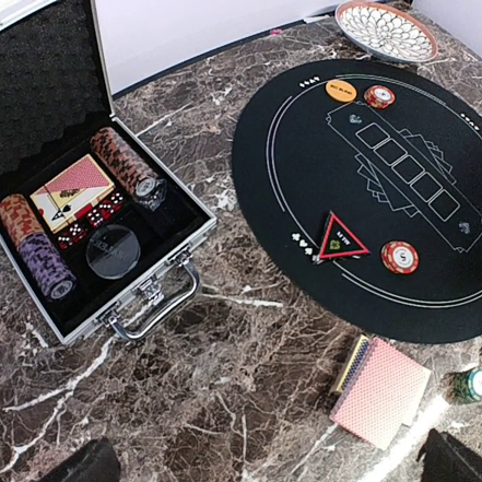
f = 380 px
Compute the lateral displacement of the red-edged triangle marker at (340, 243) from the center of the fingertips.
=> 8.5 cm right
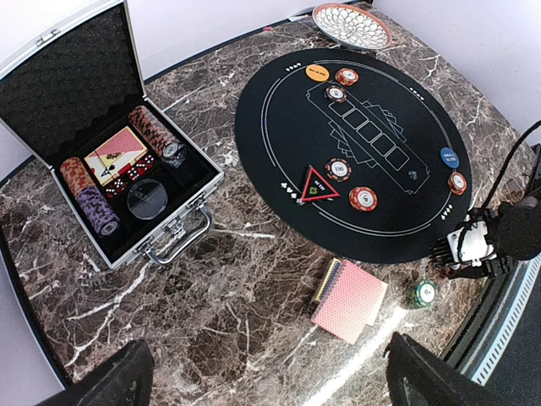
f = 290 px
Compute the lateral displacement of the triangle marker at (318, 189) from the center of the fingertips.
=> 8.0 cm right
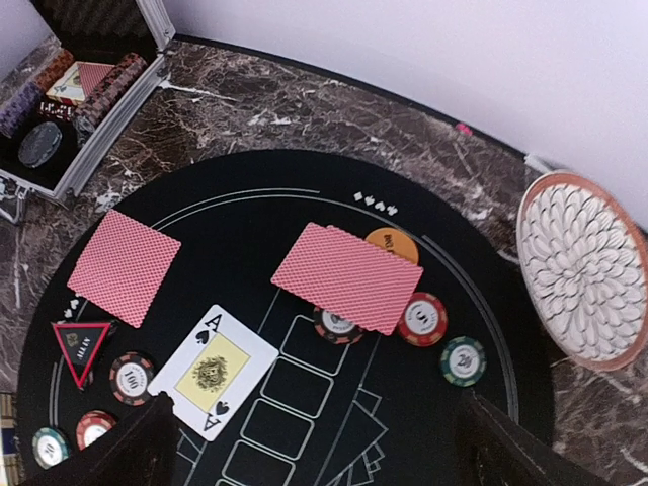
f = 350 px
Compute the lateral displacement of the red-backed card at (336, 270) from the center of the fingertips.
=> 1.6 cm right
